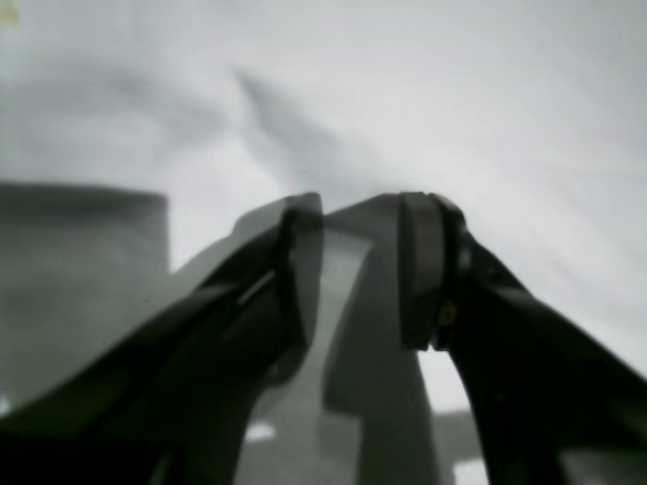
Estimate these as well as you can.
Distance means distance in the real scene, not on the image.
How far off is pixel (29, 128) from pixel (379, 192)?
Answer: Roughly 10.6 cm.
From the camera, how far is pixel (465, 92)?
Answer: Roughly 16.1 cm.
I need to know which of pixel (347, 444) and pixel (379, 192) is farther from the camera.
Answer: Pixel (379, 192).
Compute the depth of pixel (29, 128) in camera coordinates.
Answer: Roughly 11.3 cm.
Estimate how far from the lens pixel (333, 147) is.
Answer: Roughly 13.6 cm.
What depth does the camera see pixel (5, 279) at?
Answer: Roughly 10.0 cm.
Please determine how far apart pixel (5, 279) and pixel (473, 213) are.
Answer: Roughly 14.5 cm.
